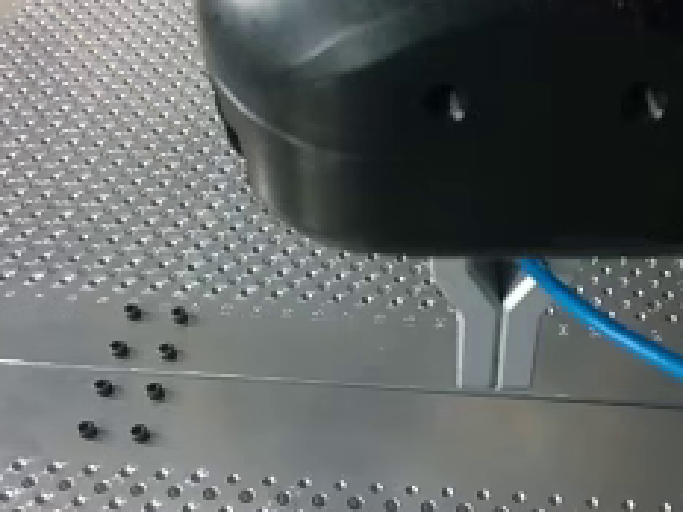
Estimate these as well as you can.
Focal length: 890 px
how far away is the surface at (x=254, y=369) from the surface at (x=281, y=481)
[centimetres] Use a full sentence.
Taking depth into account, the surface at (x=281, y=481) and the surface at (x=254, y=369) are 8.2 cm apart.
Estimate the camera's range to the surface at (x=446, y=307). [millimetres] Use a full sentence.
The camera sees the surface at (x=446, y=307) at a depth of 580 mm.
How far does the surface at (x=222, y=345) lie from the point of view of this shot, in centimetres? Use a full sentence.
The surface at (x=222, y=345) is at a depth of 56.8 cm.
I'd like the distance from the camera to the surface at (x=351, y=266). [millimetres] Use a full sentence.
The z-distance from the camera to the surface at (x=351, y=266) is 612 mm.
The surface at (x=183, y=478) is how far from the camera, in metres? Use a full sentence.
The camera is separated from the surface at (x=183, y=478) by 0.502 m.
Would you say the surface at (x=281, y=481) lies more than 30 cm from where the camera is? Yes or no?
Yes.
